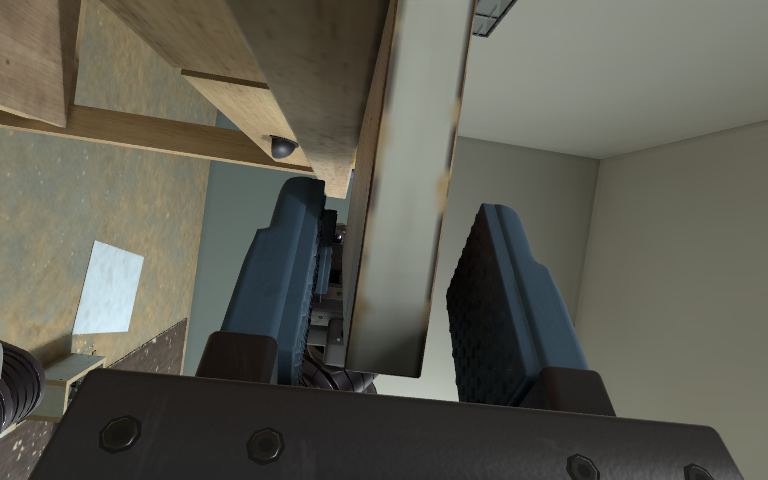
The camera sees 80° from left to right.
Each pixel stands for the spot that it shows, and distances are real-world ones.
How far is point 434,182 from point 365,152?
2.43 inches

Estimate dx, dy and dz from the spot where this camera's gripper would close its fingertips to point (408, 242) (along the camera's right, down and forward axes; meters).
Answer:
(0.003, 0.000, -0.033)

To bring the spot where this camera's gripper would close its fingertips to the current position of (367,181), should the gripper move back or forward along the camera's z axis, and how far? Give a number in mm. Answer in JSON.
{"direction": "back", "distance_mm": 20}

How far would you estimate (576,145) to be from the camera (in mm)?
2878

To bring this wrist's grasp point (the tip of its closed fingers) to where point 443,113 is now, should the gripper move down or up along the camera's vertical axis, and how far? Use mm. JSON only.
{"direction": "up", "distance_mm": 28}

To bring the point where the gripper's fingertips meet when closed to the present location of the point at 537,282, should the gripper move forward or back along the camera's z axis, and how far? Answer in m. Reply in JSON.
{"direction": "back", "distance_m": 0.032}

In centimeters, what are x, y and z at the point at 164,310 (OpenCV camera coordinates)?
(-119.3, 38.3, 248.1)

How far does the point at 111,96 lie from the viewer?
1645 millimetres

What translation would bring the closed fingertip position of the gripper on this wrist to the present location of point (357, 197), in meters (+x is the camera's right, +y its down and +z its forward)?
(-0.012, -0.017, 0.042)

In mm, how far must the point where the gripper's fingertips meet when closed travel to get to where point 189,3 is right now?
230

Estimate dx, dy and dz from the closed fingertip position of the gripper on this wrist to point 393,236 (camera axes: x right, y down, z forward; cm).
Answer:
(0.0, -0.2, -3.4)

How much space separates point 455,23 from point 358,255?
0.054 metres

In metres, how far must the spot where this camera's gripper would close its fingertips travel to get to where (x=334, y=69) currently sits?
0.087

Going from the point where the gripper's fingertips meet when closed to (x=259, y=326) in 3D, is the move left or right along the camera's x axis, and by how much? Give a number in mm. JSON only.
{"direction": "left", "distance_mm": 24}

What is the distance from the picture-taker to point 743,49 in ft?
4.509

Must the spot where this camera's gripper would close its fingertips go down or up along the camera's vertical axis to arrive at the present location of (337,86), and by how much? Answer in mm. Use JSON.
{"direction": "up", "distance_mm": 69}

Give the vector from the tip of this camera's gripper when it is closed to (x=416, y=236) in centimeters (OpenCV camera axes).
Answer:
(0.5, -0.2, -3.3)

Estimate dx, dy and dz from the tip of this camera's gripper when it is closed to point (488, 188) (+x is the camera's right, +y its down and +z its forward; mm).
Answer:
(710, -352, 2980)

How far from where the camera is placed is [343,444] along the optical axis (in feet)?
0.198
